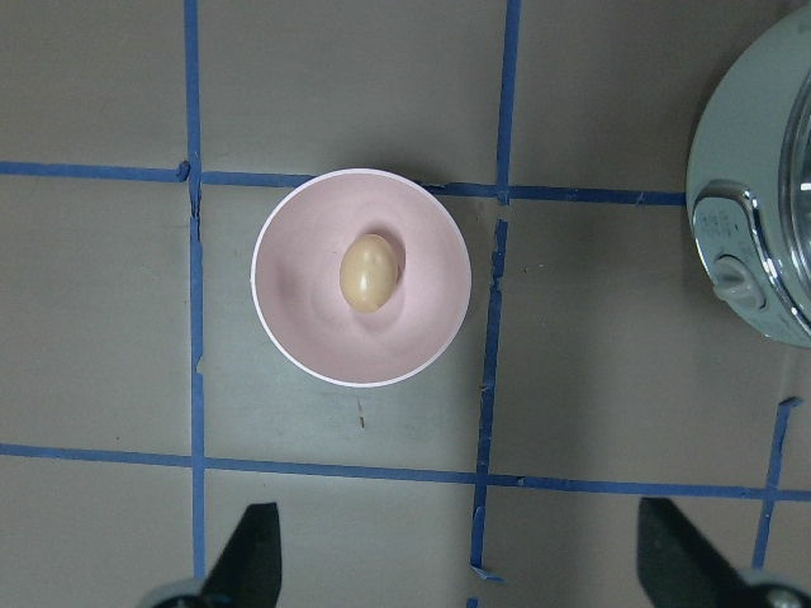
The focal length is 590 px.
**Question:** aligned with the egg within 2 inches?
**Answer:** No.

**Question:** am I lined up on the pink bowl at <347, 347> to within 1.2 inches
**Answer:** No.

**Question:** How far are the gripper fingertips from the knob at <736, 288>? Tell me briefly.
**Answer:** 11.1 inches away.

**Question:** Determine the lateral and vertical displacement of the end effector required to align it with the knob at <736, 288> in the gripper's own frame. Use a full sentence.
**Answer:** It's 7.4 inches to the right and 1.9 inches up in the gripper's frame.

